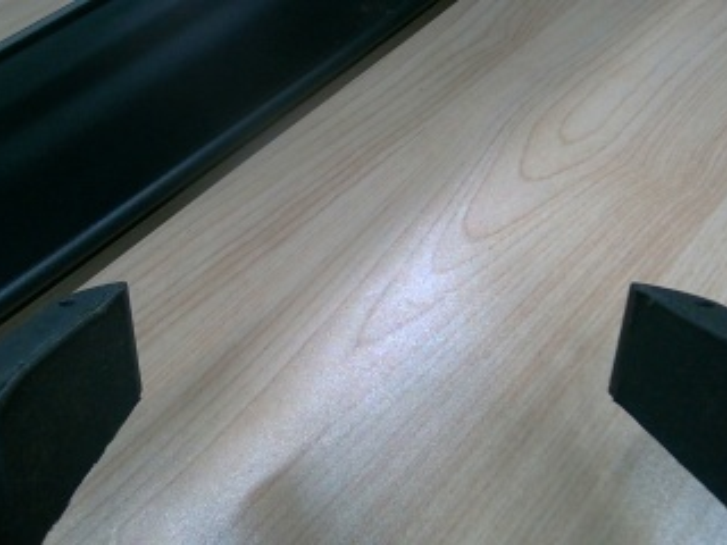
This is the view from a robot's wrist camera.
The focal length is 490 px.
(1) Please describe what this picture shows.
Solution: The picture shows a pale surface with a wood-grain pattern, a long black object across the upper left, and a dark gripper jaw at each side.
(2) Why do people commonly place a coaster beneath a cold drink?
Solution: A coaster protects the furniture from moisture that forms on the outside of the glass.
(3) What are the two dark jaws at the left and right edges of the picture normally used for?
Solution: Gripping and holding objects
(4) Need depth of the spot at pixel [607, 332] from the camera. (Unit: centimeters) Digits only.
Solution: 17.6
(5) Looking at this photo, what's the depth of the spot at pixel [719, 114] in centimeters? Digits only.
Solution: 23.2
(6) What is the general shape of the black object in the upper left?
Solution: Long and straight-edged
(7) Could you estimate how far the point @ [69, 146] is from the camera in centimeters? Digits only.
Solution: 24.9
